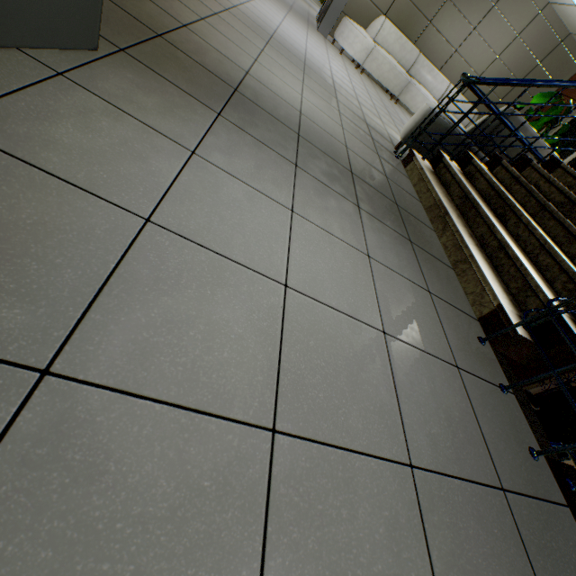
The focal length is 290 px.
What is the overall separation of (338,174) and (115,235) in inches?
66.0

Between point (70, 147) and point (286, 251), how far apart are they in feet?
2.55

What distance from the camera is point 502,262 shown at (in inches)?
89.4

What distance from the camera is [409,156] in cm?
352

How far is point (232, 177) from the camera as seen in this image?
128 cm

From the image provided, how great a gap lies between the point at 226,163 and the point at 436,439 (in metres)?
1.41

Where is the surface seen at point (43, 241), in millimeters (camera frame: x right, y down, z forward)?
(-574, -109, 677)

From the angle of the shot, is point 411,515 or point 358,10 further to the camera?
point 358,10

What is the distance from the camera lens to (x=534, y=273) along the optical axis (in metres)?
2.12

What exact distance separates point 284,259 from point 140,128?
0.76m

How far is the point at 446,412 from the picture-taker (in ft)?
3.82

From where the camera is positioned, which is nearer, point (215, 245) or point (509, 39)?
point (215, 245)

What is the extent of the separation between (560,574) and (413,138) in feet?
12.2

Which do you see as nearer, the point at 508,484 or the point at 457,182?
the point at 508,484

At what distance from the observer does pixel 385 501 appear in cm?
78

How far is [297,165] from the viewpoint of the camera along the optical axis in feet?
5.76

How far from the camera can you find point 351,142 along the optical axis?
2.79 m

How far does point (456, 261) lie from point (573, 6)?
831 cm

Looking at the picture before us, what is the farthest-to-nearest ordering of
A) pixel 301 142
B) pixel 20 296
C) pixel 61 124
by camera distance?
1. pixel 301 142
2. pixel 61 124
3. pixel 20 296

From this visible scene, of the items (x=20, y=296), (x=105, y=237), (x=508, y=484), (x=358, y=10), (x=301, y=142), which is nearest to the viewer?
(x=20, y=296)

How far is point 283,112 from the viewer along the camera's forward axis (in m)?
2.19

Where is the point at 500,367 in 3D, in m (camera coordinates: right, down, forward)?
(1.26, 0.47, 1.71)

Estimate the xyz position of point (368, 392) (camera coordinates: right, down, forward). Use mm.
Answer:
(275, 358, 983)
